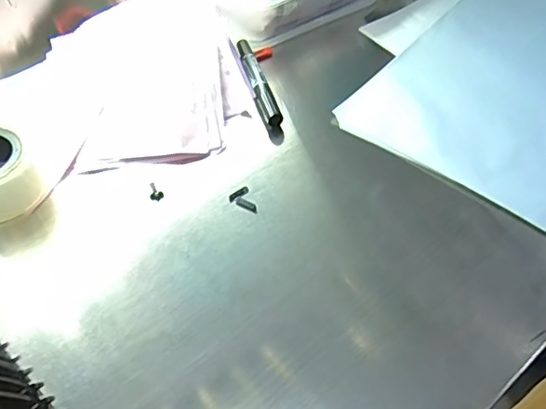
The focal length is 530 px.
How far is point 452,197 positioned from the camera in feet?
1.736

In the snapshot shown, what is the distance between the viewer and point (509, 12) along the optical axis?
2.407 feet

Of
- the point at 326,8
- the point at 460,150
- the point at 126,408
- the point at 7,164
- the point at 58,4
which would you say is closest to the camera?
the point at 126,408

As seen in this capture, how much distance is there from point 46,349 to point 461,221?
1.249 feet

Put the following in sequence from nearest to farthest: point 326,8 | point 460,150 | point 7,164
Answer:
point 7,164, point 460,150, point 326,8

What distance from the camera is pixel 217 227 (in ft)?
1.620

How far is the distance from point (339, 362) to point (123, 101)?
348 mm

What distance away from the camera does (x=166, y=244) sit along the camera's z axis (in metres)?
0.492

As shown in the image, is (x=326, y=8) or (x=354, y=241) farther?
(x=326, y=8)

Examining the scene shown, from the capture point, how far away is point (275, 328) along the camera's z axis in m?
0.428

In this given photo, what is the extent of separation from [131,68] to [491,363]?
0.467m

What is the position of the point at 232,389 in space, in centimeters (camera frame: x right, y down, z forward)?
(-3.1, 14.1, 40.2)

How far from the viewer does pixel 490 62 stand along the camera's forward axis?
64.4 cm

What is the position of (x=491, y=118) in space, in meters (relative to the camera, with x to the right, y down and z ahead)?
(0.236, -0.093, 0.586)

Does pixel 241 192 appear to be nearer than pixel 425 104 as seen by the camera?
Yes

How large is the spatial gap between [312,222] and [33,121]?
312 millimetres

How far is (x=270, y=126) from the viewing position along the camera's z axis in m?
0.589

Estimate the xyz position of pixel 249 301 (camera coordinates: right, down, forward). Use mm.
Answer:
(-20, 81, 440)

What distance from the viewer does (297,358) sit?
1.364ft

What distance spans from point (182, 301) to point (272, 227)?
112mm

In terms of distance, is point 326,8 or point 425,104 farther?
point 326,8

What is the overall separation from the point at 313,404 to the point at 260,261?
129 mm

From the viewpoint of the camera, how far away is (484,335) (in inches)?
17.71
